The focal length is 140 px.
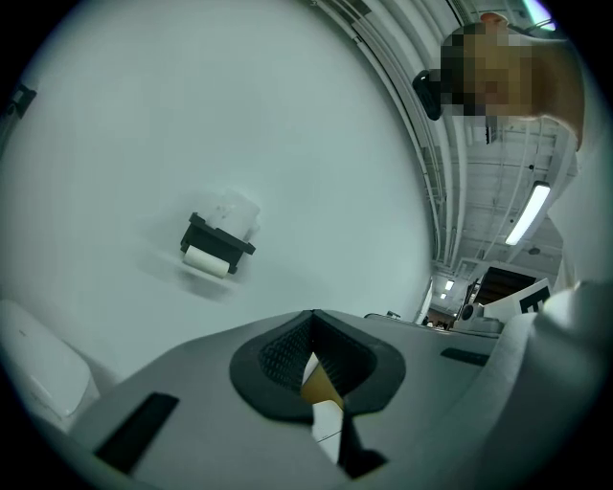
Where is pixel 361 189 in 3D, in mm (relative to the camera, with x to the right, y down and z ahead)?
(284, -285, 696)

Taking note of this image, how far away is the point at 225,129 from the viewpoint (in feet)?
1.02

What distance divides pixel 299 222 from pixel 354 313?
2.441 ft

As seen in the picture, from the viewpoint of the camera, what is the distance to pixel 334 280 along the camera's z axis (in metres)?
0.69

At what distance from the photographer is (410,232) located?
4.214 ft

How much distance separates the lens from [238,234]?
0.33m

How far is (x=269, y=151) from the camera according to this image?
0.40 meters

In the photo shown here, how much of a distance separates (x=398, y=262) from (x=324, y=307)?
3.104 feet

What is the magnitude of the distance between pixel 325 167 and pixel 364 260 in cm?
56.6

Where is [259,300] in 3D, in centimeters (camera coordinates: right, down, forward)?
(-16.6, 20.0, 47.2)

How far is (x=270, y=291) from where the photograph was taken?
493 millimetres

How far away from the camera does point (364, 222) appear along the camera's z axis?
757 millimetres

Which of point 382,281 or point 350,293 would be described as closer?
point 350,293

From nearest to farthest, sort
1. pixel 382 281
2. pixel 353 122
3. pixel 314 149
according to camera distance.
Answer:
pixel 314 149 < pixel 353 122 < pixel 382 281

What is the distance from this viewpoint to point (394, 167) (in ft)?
2.95

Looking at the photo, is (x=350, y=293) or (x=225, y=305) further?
(x=350, y=293)

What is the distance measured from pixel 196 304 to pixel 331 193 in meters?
0.63

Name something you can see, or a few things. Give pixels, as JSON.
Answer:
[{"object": "holder", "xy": [218, 241]}]
